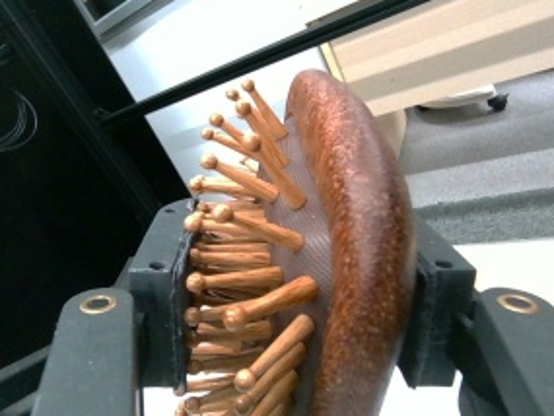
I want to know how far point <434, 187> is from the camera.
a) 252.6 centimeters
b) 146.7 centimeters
b) 146.7 centimeters
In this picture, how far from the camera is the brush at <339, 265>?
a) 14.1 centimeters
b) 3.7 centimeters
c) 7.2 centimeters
c) 7.2 centimeters
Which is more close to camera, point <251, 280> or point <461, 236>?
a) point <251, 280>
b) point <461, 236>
a) point <251, 280>
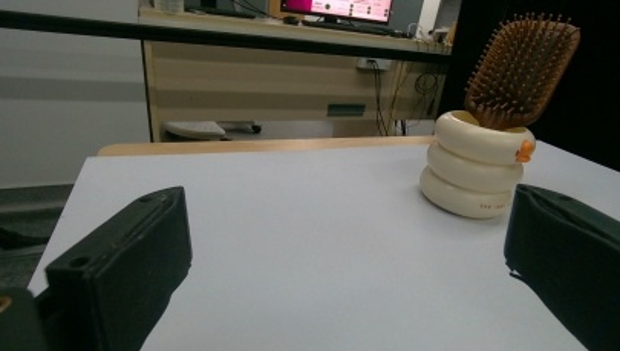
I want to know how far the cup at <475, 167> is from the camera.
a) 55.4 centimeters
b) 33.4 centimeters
b) 33.4 centimeters
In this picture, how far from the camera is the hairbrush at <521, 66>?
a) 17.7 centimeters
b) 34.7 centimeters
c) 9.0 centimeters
b) 34.7 centimeters
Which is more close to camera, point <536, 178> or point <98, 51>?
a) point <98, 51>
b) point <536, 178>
b) point <536, 178>
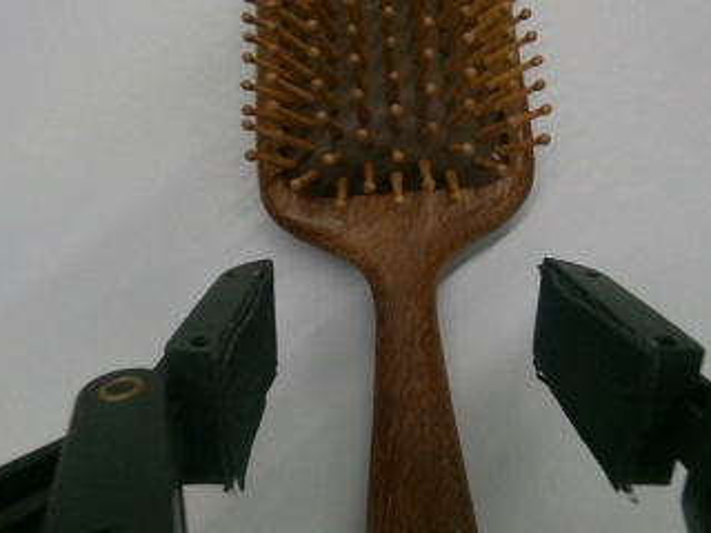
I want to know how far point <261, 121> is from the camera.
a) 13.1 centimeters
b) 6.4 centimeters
a) 13.1 centimeters
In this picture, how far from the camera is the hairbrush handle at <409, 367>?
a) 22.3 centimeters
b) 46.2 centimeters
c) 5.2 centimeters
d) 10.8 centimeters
d) 10.8 centimeters
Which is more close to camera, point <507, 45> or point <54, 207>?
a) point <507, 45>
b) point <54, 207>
a) point <507, 45>
